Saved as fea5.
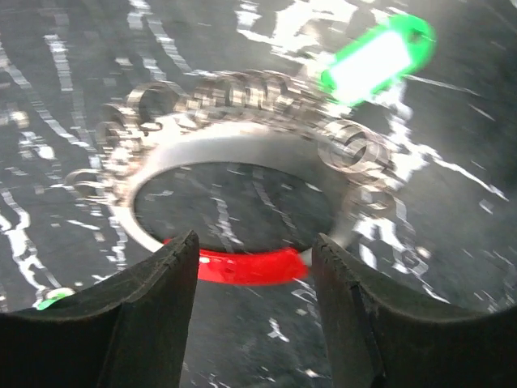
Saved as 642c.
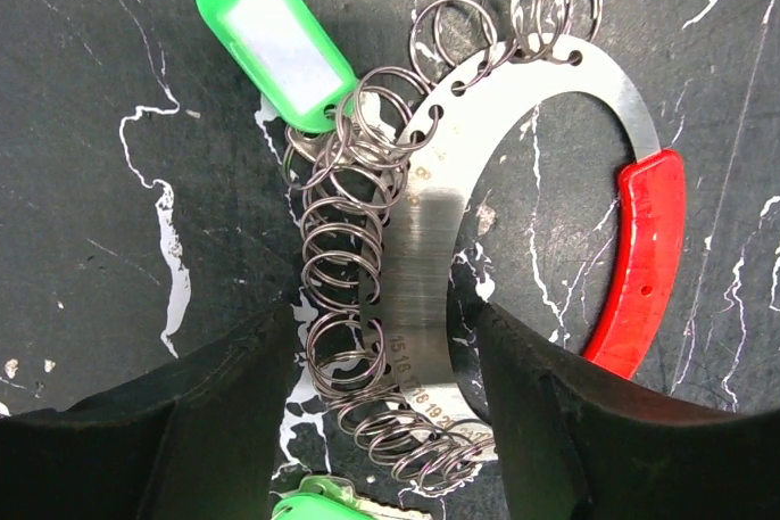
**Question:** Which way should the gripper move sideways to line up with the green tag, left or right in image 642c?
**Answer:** left

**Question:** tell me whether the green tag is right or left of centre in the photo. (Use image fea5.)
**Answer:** right

